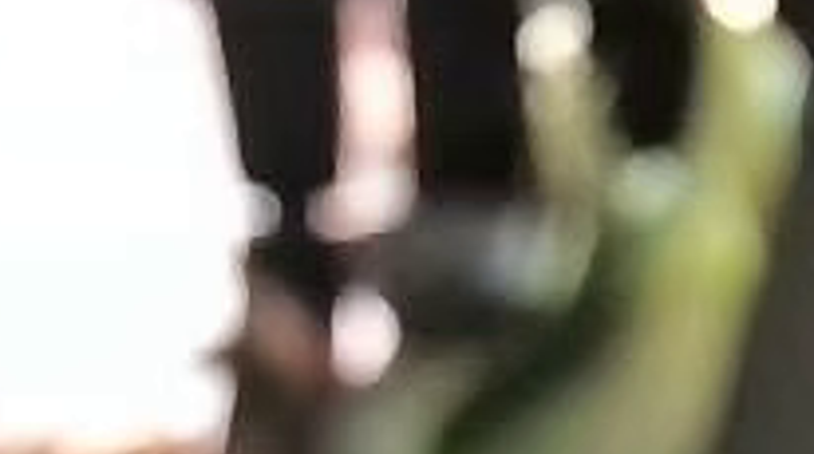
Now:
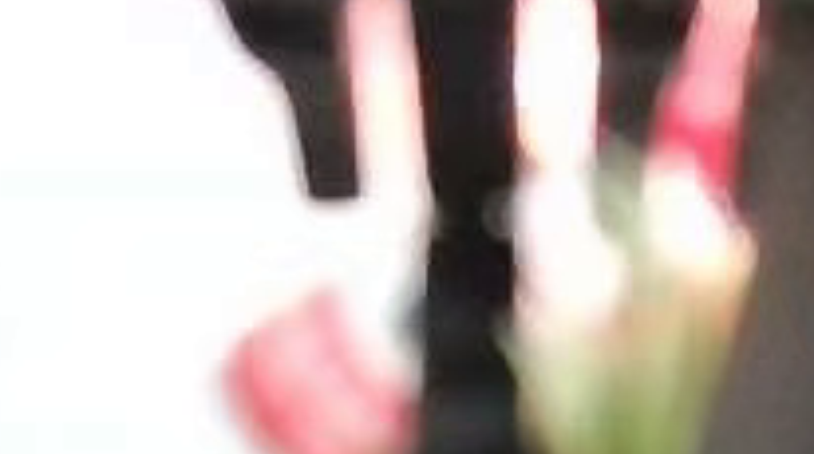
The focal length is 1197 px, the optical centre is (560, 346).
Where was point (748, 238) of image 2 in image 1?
moved
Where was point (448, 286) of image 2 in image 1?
moved
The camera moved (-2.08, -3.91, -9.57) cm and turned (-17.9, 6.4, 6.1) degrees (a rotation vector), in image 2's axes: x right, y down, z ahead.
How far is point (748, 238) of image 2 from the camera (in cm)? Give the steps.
In image 1: it moved, so can't triangulate
Estimated depth ≈ 6.8 cm
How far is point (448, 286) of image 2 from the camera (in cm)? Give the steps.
In image 1: it moved, so can't triangulate
Estimated depth ≈ 11.7 cm
